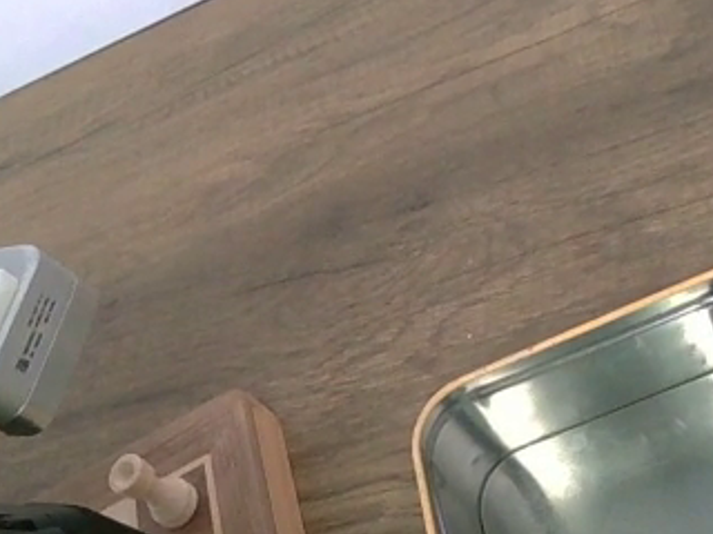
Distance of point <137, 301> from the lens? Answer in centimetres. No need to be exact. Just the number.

44

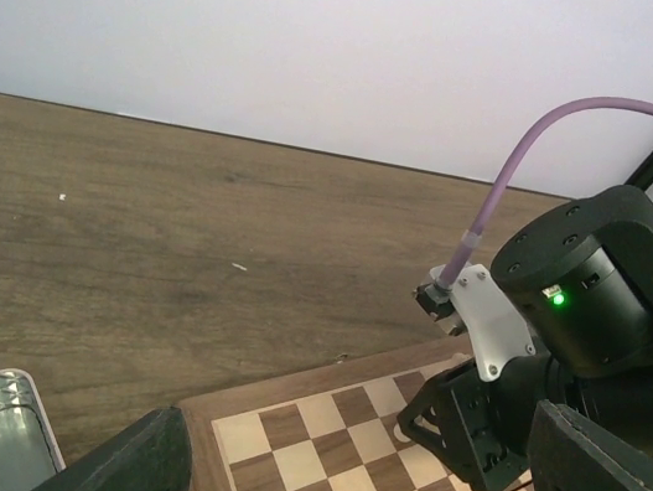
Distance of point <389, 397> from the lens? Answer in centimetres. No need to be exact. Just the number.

40

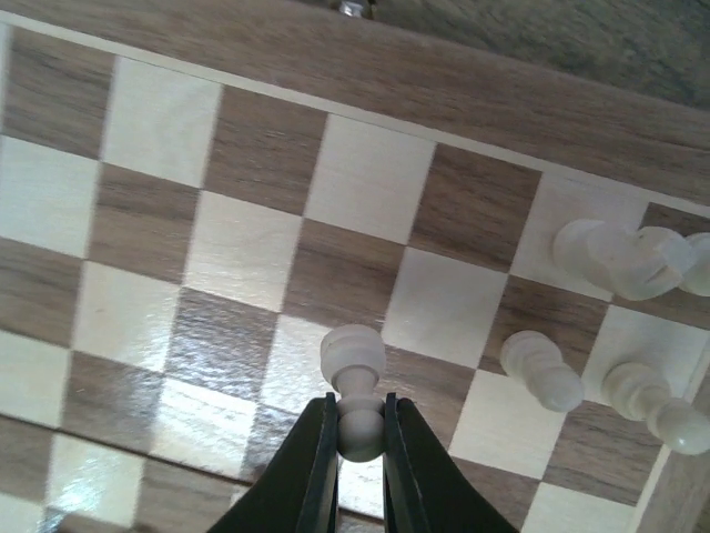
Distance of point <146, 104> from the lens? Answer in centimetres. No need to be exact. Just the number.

12

